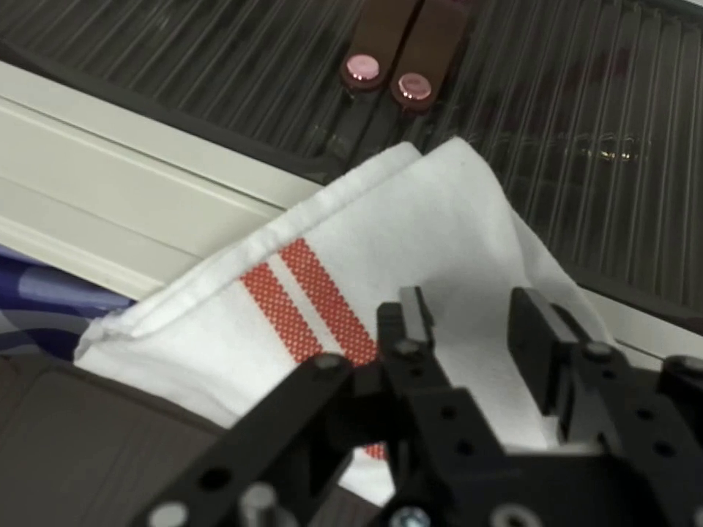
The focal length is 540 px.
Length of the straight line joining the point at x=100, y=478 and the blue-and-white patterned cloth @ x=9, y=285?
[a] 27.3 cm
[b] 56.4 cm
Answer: [a]
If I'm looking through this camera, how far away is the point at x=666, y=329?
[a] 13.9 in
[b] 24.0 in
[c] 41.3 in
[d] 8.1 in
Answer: [d]
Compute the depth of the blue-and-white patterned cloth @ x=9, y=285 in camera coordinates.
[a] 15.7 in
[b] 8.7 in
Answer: [b]
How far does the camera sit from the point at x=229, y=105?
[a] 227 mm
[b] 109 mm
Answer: [a]
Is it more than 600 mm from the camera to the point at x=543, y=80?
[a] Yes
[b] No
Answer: [b]
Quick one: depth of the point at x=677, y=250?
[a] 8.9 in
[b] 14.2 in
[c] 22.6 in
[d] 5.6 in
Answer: [a]
